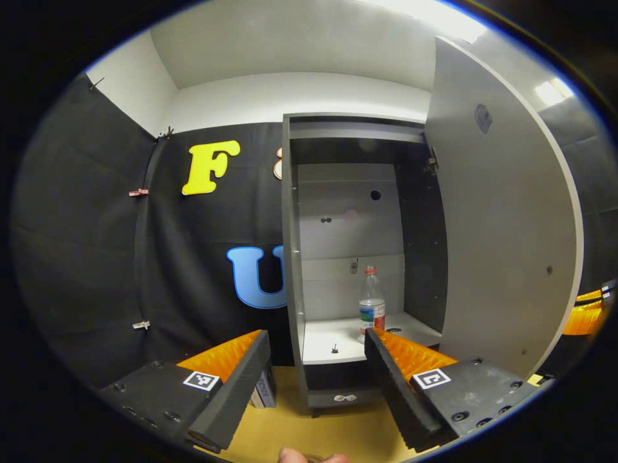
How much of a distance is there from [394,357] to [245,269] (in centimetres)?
79.7

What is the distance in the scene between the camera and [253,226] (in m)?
0.847

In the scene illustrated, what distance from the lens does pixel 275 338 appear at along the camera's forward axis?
2.597 feet

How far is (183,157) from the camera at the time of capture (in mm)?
859

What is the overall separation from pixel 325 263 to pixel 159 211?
814 millimetres

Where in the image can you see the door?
[503, 244]

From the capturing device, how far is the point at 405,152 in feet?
1.746

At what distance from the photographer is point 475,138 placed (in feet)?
0.830

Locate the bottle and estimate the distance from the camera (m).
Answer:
(372,310), 0.433 m

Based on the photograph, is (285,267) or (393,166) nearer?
(285,267)

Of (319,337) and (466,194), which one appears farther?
(319,337)

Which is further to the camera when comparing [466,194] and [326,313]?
[326,313]

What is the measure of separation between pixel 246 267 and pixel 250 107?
1.015 m

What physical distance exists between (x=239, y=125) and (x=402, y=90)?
1171 millimetres

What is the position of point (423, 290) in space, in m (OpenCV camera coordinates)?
(0.335, 0.197, 0.513)

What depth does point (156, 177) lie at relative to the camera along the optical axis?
2.678ft

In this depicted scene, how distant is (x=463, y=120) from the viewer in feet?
0.880

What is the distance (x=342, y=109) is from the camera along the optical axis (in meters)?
1.012

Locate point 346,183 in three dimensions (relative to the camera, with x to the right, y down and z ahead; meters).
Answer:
(0.132, -0.192, 0.700)
